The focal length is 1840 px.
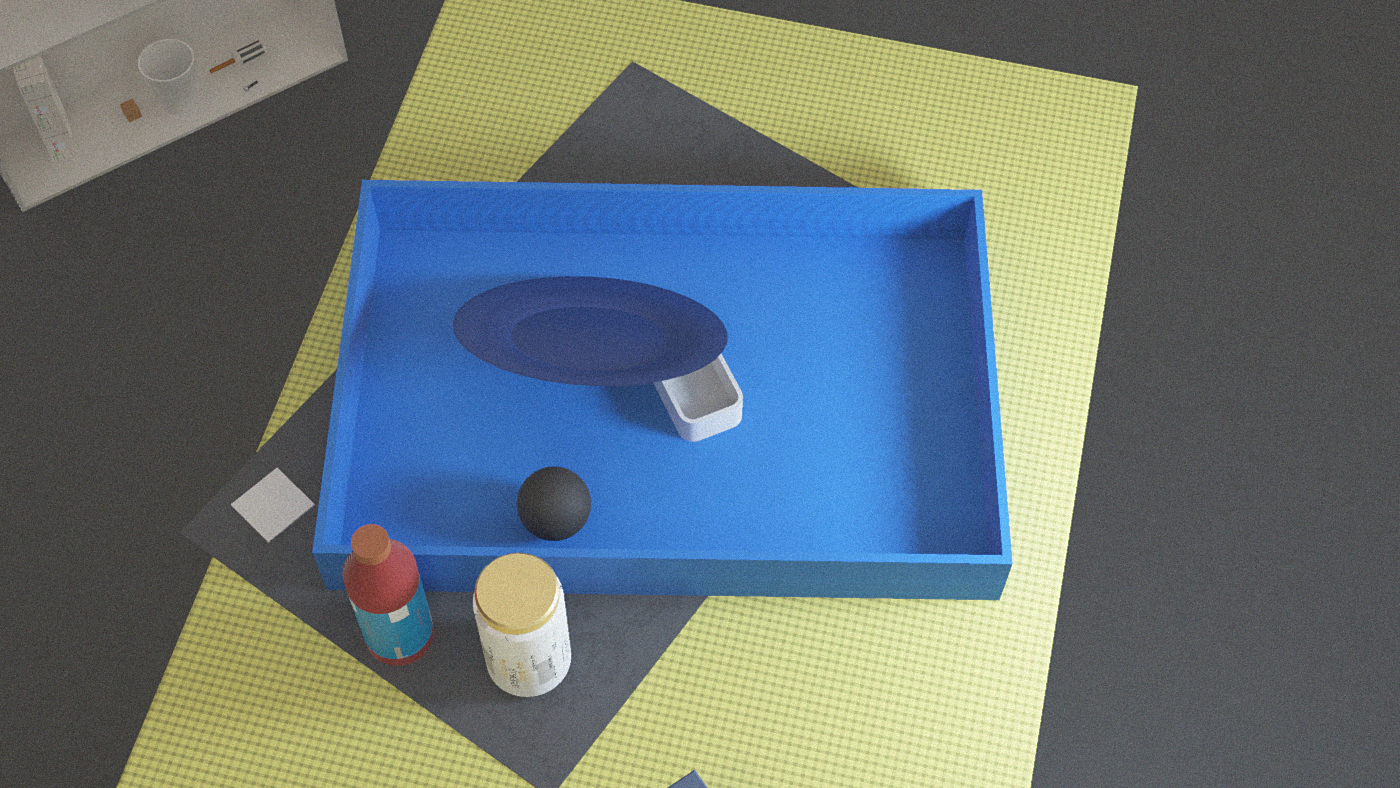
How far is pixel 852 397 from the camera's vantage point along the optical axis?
1.748 m

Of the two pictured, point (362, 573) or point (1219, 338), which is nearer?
point (362, 573)

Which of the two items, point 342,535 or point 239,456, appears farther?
point 239,456

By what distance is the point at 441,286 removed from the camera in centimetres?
180.8

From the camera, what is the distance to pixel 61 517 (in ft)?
8.391

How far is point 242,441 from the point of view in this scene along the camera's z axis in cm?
262.2

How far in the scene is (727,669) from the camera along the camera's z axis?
5.280ft

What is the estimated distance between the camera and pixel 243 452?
261.3 centimetres

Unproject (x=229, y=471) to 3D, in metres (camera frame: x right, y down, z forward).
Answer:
(-0.663, 0.109, 2.597)

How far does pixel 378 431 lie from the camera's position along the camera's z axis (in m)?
1.724

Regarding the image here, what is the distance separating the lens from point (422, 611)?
5.115ft

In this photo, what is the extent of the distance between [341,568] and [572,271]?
39.3cm

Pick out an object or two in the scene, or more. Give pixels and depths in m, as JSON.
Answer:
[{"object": "ball", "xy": [553, 503], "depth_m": 1.616}, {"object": "jar", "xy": [522, 624], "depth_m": 1.471}]

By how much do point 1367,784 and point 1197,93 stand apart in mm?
1151

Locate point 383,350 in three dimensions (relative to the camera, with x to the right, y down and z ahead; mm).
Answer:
(-304, -42, 1769)

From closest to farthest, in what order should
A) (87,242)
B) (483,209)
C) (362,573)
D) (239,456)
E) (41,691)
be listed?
(362,573)
(483,209)
(41,691)
(239,456)
(87,242)

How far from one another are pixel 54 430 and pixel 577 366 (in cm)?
127.7

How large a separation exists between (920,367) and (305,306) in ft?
4.149
